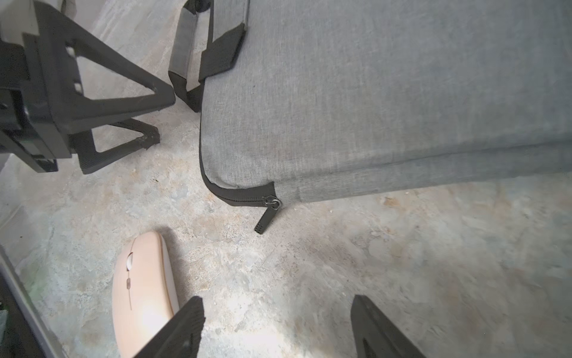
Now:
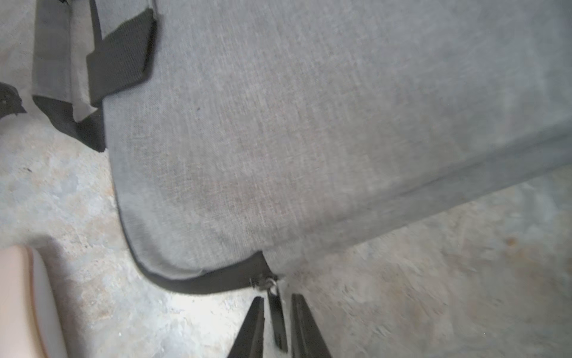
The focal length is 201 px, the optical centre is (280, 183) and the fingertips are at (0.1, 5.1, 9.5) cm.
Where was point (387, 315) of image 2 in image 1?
[441, 317]
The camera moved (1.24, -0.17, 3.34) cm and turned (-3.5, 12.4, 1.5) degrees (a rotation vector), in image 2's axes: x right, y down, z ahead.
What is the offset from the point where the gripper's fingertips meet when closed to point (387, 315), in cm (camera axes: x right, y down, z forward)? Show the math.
Same point in image 1: (441, 317)
Lens distortion: small
Corrected for the turn = (441, 317) rotated by (3.5, -12.4, -1.5) degrees = (378, 281)
Shift in y = 281 - 315 = -34 px
Pixels from centre = 281 - 183 = 98 px
Depth = (focal length * move down - pixels from centre * move ahead) / shift = (201 * (-0.17) - 98 * 3.34) / (-34) = (-34.17 - 327.32) / (-34) = -361.49 / (-34) = 10.6 cm
Right of the camera ≈ 5.6 cm
Down from the camera ≈ 6.5 cm
Offset = (right, down, depth) - fingertips = (5.6, 6.5, 10.6) - (0.1, 5.1, 9.5) = (5.5, 1.4, 1.1) cm
Between the fingers? no
